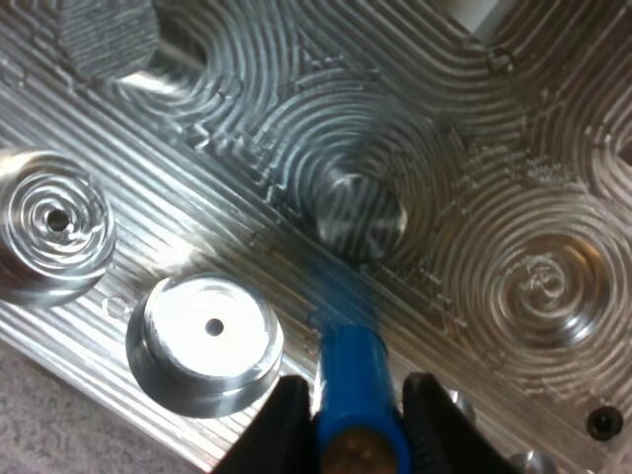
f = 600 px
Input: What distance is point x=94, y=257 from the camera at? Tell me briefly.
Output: From the lens, point x=94, y=257 is about 0.160 m away.
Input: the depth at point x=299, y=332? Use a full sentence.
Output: From where the picture was taken, point x=299, y=332 is about 0.164 m away.
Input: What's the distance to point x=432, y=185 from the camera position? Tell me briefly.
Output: Along the camera's viewing axis, point x=432, y=185 is 0.157 m out.
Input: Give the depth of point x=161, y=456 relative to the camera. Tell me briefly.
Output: The camera depth at point x=161, y=456 is 0.228 m.
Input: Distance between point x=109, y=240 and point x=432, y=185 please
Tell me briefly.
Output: distance from point x=109, y=240 to point x=432, y=185 is roughly 0.086 m
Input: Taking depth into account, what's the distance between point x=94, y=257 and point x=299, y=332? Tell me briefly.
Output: Point x=94, y=257 and point x=299, y=332 sit about 0.058 m from each other.
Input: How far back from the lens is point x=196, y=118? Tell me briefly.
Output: The distance from the camera to point x=196, y=118 is 0.152 m.
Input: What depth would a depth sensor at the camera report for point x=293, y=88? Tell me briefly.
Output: Measured from the camera, point x=293, y=88 is 0.151 m away.
